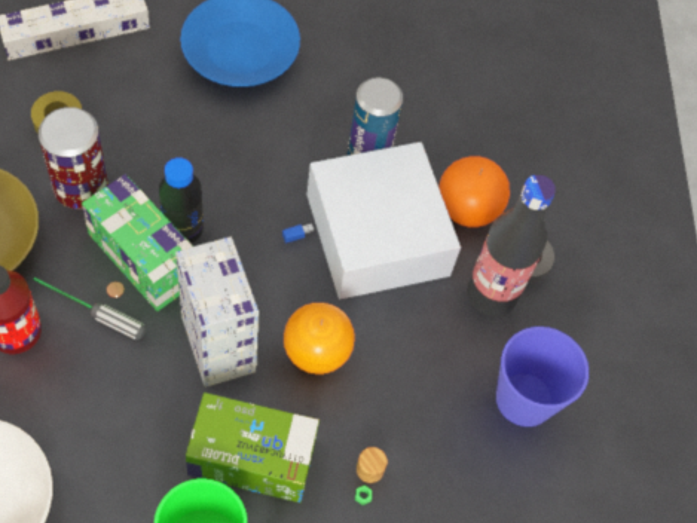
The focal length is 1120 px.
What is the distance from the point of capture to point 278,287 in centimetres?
129.4

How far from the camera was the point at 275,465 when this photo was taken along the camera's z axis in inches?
44.27

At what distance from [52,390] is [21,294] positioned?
0.12 meters

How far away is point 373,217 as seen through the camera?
1268mm

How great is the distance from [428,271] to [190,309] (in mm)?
299

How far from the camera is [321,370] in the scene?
1211mm

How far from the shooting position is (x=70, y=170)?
48.80 inches

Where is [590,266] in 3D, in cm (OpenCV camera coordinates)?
(28.7, 0.6, 134.5)

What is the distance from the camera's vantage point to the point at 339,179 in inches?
50.73

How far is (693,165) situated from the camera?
2323 mm

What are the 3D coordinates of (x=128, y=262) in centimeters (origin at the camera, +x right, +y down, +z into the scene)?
(-24.5, 0.1, 123.4)

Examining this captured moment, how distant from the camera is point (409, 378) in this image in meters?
1.25

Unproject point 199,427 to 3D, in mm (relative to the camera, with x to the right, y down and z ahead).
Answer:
(-152, 170, 1136)

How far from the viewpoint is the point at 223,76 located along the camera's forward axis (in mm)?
1416
